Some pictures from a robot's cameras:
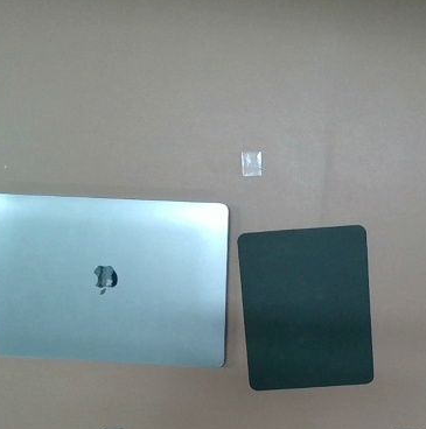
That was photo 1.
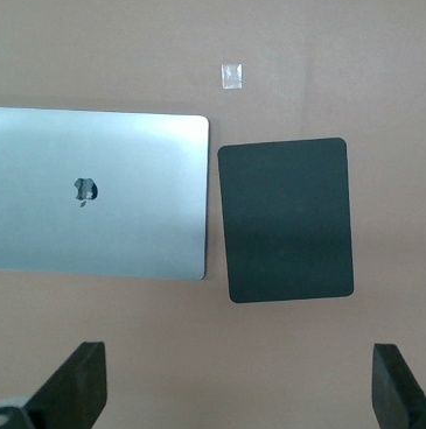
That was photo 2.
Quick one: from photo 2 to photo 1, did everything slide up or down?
down
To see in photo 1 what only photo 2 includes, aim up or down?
down
